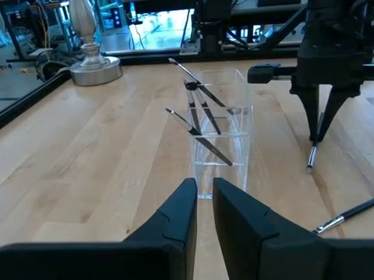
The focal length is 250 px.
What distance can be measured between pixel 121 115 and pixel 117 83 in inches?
6.86

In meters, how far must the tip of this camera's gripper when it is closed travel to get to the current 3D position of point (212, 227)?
0.14

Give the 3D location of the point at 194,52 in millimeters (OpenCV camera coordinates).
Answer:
(19, -233, 675)

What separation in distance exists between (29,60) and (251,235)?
155.71 inches

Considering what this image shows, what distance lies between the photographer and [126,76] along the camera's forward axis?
61.8 cm

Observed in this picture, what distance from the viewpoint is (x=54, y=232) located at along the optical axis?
0.24 metres

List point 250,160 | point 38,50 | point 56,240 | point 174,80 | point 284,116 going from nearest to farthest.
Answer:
1. point 56,240
2. point 250,160
3. point 284,116
4. point 174,80
5. point 38,50

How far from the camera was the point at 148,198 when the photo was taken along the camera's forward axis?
0.881 feet

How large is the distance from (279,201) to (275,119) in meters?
0.17

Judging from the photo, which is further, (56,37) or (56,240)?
(56,37)

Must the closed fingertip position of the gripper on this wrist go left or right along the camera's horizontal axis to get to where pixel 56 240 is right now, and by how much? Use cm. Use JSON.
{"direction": "left", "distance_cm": 12.8}

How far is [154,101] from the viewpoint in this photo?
484mm

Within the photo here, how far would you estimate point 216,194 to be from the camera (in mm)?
96

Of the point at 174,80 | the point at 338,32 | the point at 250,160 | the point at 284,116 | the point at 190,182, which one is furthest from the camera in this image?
the point at 174,80

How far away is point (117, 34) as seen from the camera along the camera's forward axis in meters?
3.48

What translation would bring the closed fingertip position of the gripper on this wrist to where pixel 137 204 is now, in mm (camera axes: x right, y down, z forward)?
(-58, 48, 152)

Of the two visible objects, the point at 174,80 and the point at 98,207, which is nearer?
the point at 98,207

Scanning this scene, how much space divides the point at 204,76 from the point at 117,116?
0.22 metres

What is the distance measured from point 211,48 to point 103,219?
0.55 metres

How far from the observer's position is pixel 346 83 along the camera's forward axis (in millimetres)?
259

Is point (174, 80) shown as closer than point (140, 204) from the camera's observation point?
No

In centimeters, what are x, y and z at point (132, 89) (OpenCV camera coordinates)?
(-11.9, -11.2, 54.9)

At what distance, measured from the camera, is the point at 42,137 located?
0.40 meters

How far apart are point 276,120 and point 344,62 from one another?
0.15 metres

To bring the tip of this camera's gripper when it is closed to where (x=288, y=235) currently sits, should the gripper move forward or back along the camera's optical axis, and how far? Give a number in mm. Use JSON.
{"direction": "back", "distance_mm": 50}

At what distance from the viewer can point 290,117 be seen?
0.39 meters

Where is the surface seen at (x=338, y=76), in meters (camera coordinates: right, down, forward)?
(0.151, -0.063, 0.256)
